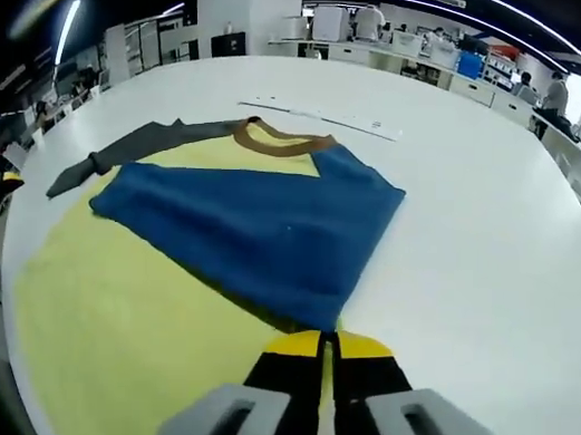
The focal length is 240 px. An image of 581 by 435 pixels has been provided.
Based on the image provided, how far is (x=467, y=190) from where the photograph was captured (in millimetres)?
214

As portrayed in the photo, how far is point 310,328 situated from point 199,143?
260 mm

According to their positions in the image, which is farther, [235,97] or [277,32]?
[277,32]

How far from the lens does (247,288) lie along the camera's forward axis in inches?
5.61

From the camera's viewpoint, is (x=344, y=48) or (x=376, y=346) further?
(x=344, y=48)

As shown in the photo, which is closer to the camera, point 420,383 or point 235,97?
point 420,383

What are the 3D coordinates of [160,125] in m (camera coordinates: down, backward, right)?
(-0.156, -0.340, -0.230)

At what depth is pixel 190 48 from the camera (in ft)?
8.354

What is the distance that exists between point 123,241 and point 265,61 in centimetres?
85.9

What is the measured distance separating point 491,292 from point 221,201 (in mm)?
236

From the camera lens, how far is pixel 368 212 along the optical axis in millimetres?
181

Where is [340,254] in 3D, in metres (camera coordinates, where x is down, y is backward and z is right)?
(0.025, -0.150, 0.033)

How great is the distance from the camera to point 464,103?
51.1 cm

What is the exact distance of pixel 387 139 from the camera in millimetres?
287

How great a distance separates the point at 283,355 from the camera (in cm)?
8.0

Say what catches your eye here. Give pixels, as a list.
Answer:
- yellow shirt (122, 305)

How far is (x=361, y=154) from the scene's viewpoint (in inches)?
10.17

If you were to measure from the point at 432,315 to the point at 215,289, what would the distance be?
0.143 metres
